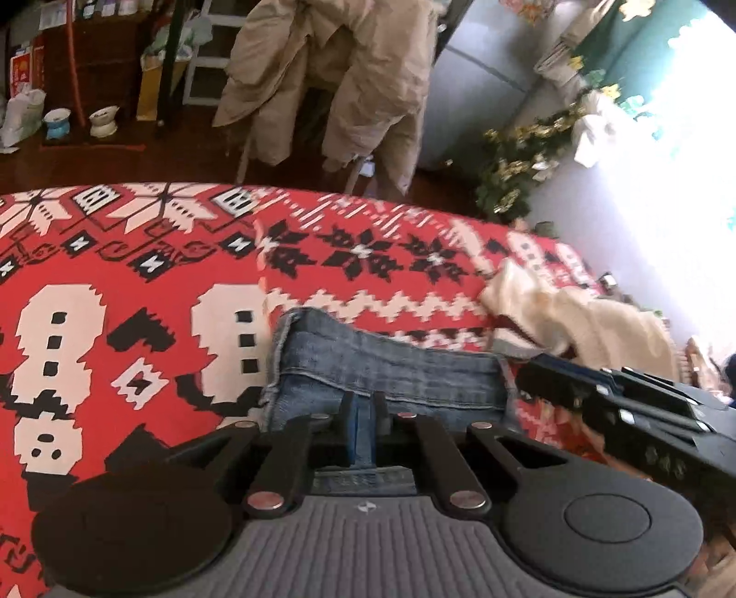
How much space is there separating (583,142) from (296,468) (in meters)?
1.423

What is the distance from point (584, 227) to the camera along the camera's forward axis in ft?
3.661

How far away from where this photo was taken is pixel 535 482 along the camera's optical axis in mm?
62

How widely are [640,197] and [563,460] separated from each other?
131.4cm

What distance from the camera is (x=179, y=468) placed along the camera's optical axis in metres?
0.065

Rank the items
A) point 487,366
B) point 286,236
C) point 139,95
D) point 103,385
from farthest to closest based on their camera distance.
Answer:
point 139,95
point 286,236
point 487,366
point 103,385

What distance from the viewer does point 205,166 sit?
0.991 m

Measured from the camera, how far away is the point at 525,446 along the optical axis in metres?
0.080

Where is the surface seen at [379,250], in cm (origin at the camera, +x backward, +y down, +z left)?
(-30.2, -6.4, -1.0)

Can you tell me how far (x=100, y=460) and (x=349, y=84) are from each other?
0.850m

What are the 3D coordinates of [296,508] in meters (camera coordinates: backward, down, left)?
(-0.057, 0.035, 0.014)

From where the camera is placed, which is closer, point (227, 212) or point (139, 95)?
point (227, 212)

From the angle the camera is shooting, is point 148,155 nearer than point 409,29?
No

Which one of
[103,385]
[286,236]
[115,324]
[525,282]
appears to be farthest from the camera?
[525,282]

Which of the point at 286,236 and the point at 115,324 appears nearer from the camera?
the point at 115,324

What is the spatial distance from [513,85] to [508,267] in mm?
1369

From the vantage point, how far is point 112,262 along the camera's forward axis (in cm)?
18.8

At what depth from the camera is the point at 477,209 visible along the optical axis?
1.452 m

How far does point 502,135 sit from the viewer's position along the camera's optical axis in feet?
4.059

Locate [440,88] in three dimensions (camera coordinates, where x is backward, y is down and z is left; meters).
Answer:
(-1.125, -0.941, -0.291)

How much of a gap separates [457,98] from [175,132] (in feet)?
3.771

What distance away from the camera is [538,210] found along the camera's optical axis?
1307 millimetres

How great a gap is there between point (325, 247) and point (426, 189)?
1.260 metres
